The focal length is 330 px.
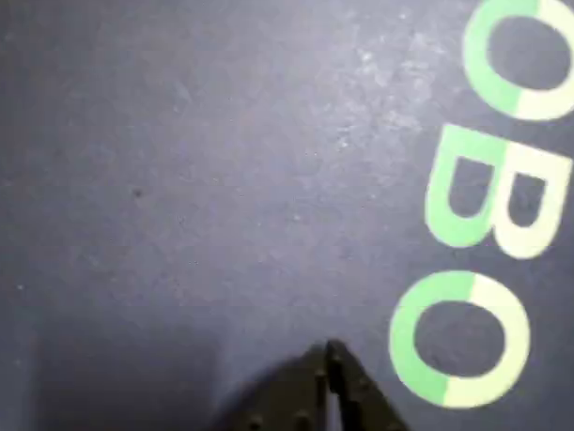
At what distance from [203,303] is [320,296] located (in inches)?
1.29

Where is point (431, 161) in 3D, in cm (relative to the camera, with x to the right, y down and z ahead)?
(4.1, -1.6, 9.5)

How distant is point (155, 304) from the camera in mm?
88

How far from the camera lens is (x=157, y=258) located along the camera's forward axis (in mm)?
88

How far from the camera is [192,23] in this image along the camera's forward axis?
88mm

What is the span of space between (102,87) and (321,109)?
59mm

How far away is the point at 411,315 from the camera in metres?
0.095

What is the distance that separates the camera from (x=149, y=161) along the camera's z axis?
3.44 inches

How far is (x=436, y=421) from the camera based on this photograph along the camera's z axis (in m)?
0.096

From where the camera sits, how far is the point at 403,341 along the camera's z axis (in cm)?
9.5

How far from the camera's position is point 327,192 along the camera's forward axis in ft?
0.301

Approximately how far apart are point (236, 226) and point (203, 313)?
0.025 m

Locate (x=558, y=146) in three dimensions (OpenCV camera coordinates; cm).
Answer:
(8.1, -2.1, 9.8)

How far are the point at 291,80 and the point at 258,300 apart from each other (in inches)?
2.43

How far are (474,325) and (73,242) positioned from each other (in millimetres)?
115

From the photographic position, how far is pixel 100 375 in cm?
8.7

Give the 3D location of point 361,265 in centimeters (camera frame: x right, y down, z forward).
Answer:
(2.1, 1.4, 9.3)
